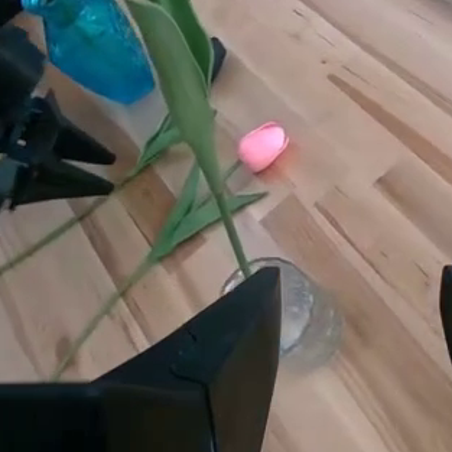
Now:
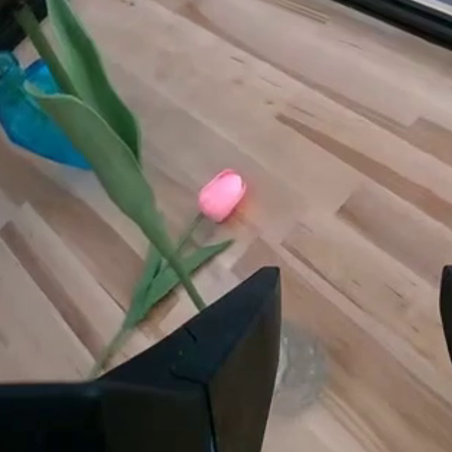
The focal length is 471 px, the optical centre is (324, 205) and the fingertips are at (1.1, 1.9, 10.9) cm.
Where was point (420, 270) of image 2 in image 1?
[450, 253]
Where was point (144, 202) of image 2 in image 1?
[204, 127]
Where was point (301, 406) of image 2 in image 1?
[313, 365]
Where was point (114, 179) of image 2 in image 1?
[180, 95]
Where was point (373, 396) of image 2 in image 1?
[383, 367]
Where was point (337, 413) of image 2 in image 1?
[346, 378]
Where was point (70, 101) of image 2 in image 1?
[155, 9]
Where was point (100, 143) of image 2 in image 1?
[174, 55]
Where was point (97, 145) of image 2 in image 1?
[171, 56]
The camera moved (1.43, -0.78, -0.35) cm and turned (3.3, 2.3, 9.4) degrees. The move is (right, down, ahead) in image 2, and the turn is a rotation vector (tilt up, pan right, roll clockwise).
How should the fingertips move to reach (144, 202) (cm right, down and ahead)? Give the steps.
In image 1: (204, 127)
Lens distortion: small
Corrected for the turn = (204, 127) rotated by (-3.3, -2.3, -9.4) degrees = (176, 176)
Parallax in x = 176 − 144 = 32 px
Pixels from centre = 176 − 324 = -148 px
Depth = (focal length × move right − pixels from centre × move ahead) ÷ parallax = (471 × 1.43 − (-148) × (-0.35)) ÷ 32 = (673.53 − 51.8) ÷ 32 = 621.73 ÷ 32 = 19.4 cm
Right of the camera = (x − centre x) × depth ÷ focal length = (144 − 324) × 19.4 ÷ 471 = -7.4 cm
Down from the camera = (y − centre y) × depth ÷ focal length = (202 − 205) × 19.4 ÷ 471 = -0.1 cm
From the fingertips = (right, down, depth) − fingertips = (-7.4, -0.1, 19.4) − (1.1, 1.9, 10.9) = (-8.5, -2.0, 8.5) cm
If I closed now, would that point be between the fingertips? no
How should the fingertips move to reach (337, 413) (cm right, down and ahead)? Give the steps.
In image 1: (346, 378)
Lens distortion: small
Corrected for the turn = (346, 378) rotated by (-3.3, -2.3, -9.4) degrees = (358, 404)
Parallax in x = 358 − 337 = 21 px
Pixels from centre = 358 − 324 = 34 px
Depth = (focal length × move right − pixels from centre × move ahead) ÷ parallax = (471 × 1.43 − 34 × (-0.35)) ÷ 21 = (673.53 − (-11.9)) ÷ 21 = 685.43 ÷ 21 = 32.6 cm
Right of the camera = (x − centre x) × depth ÷ focal length = (337 − 324) × 32.6 ÷ 471 = 0.9 cm
Down from the camera = (y − centre y) × depth ÷ focal length = (413 − 205) × 32.6 ÷ 471 = 14.4 cm
From the fingertips = (right, down, depth) − fingertips = (0.9, 14.4, 32.6) − (1.1, 1.9, 10.9) = (-0.2, 12.5, 21.7) cm
If I closed now, would that point be between the fingertips? no
